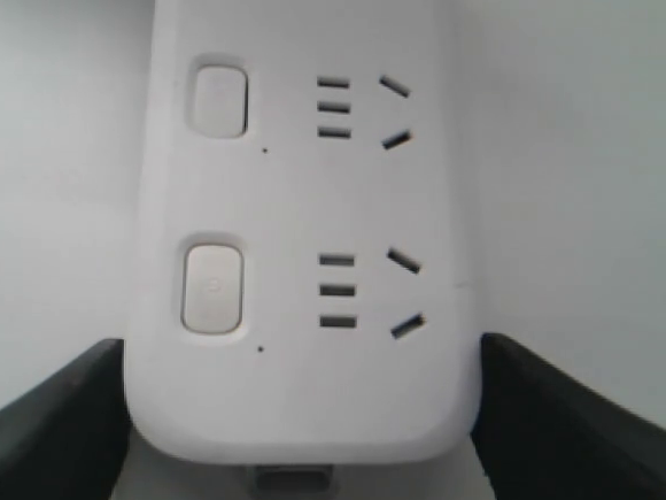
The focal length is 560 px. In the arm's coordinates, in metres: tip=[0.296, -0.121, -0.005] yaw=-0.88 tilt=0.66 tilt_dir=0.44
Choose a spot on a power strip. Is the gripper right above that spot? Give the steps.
Power strip: pixel (302, 332)
Spot straight below the gripper: (304, 401)
Error right in the image ≈ -0.004 m
Error up in the image ≈ 0.012 m
Image right, in the arm's axes = (cos(yaw), sin(yaw)) = (cos(-0.88), sin(-0.88)) = (0.637, -0.771)
Image up, in the arm's axes = (-sin(yaw), cos(yaw)) = (0.771, 0.637)
Move = error right × image right + error up × image up = -0.004 × (0.637, -0.771) + 0.012 × (0.771, 0.637) = (0.007, 0.011) m
Target = tip + move = (0.296, -0.121) + (0.007, 0.011) = (0.303, -0.110) m
Length of the move = √(0.007² + 0.011²) = 0.013 m
Lined up (within 0.02 m)? 0.013 < 0.02, so yes
